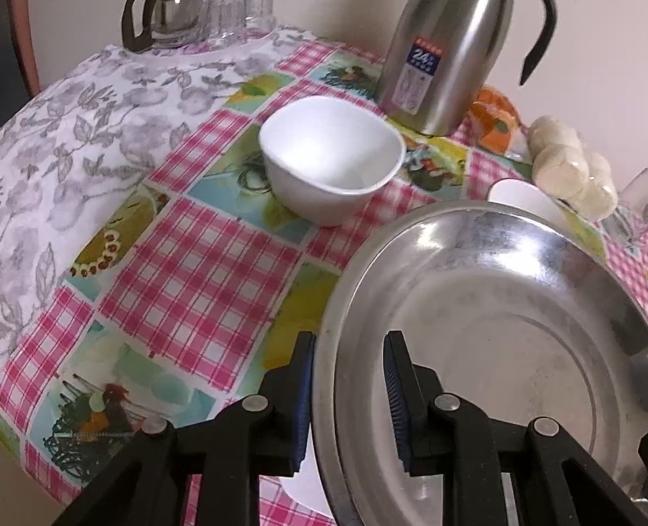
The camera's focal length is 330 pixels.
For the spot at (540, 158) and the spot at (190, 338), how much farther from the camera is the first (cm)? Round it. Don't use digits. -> thirteen centimetres
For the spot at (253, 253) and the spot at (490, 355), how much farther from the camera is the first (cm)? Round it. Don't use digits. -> ten centimetres
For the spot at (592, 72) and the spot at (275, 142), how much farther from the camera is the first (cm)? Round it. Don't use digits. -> eight centimetres
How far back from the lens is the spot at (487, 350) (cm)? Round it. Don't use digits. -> fifteen centimetres
